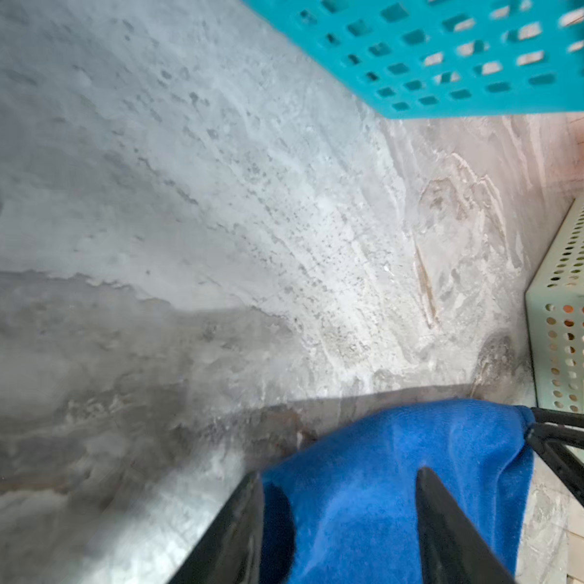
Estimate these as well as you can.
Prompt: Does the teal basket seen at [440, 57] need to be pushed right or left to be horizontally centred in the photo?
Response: left

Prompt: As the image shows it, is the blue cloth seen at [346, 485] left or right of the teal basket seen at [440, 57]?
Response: left

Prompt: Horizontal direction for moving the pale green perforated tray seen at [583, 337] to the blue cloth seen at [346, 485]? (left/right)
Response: left

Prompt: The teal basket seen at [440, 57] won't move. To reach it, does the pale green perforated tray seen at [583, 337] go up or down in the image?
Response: up

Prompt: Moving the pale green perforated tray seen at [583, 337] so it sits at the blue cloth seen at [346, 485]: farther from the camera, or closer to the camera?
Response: closer

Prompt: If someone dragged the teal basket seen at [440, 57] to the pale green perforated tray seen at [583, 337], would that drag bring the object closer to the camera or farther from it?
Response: farther

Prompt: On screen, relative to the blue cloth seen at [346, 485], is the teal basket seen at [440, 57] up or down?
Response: up

